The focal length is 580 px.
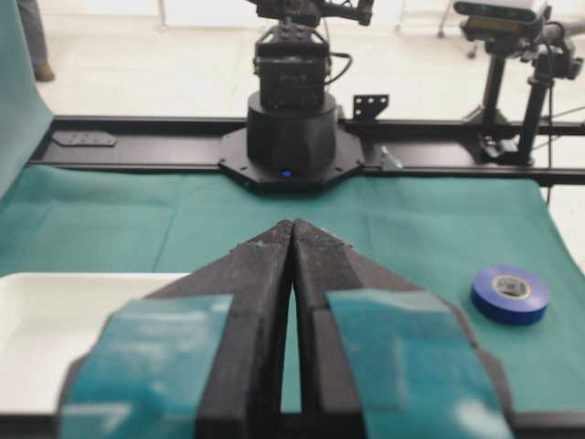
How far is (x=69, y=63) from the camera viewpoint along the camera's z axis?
14.743 ft

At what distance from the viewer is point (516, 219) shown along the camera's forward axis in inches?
29.74

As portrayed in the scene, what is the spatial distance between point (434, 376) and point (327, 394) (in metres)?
0.02

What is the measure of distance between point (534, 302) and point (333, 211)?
0.28 metres

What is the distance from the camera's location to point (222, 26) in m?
5.24

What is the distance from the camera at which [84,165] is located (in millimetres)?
858

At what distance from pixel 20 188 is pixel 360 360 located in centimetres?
79.2

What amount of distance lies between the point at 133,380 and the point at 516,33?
0.80 metres

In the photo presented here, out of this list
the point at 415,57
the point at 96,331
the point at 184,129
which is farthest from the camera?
the point at 415,57

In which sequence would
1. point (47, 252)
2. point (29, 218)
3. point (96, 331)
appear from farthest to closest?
point (29, 218) → point (47, 252) → point (96, 331)

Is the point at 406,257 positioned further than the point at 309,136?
No

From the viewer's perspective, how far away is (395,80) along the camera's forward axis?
4.19 m

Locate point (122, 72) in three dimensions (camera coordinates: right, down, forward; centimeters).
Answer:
(-119.9, -106.1, 432.3)

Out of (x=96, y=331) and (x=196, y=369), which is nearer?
(x=196, y=369)

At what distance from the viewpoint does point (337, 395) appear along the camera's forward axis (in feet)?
0.30

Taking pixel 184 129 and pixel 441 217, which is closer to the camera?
pixel 441 217

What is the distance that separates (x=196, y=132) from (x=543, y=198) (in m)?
0.55

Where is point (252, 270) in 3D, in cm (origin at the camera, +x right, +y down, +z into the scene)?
(-0.6, 1.1, 11.9)

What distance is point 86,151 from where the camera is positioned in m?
0.91

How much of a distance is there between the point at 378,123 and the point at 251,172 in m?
0.29

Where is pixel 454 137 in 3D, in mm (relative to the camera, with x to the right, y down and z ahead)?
(289, -131, 983)

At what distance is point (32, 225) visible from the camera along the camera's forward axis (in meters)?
0.72

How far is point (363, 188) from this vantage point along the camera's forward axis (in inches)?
32.13
